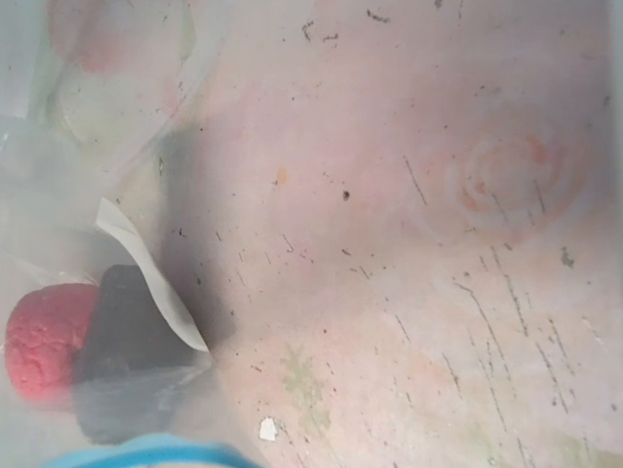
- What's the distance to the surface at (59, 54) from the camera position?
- Around 32 cm
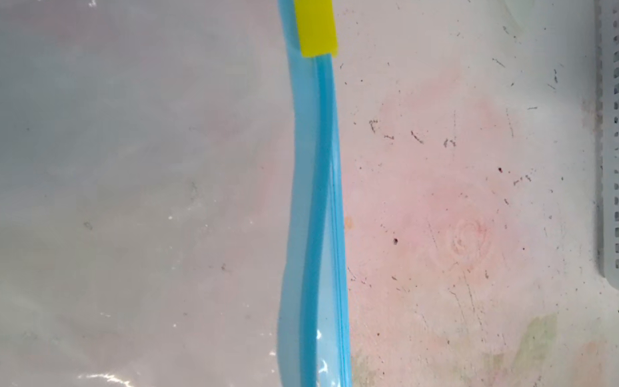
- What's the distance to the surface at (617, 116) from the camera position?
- Around 33 cm
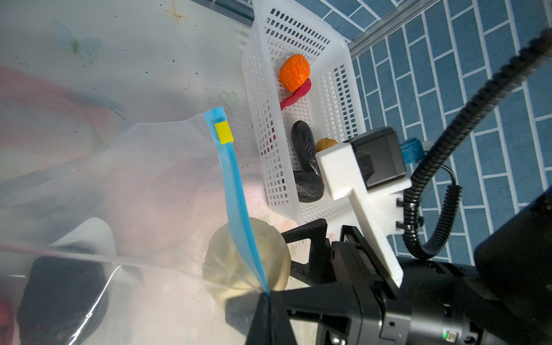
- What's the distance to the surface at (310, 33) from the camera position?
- Around 36 cm
